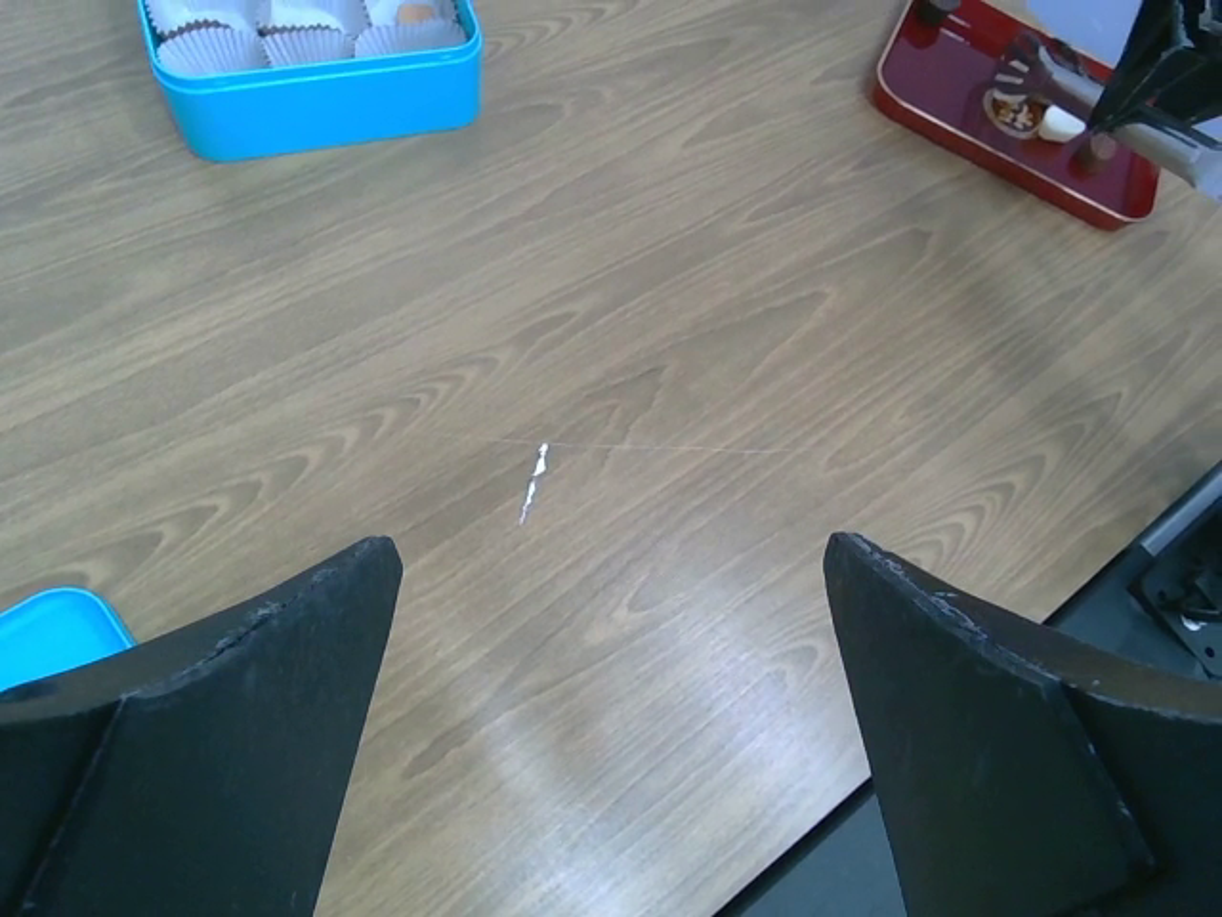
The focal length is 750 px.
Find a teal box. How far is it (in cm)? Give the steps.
Pixel: (277, 109)
Edge pixels: (159, 81), (480, 81)
Size in pixels = 480 - 159 = 321 px
True size: about 17.8 cm
Distance = focal length * true size / size in pixels = 750 * 17.8 / 321 = 41.6 cm
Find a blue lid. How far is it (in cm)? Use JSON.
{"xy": [58, 631], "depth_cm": 34.0}
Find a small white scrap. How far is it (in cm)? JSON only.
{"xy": [541, 463], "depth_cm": 42.0}
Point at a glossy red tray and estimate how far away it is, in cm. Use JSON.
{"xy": [936, 71], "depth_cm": 61.0}
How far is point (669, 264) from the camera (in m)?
0.487
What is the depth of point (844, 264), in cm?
51.6
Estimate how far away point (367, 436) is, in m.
0.406
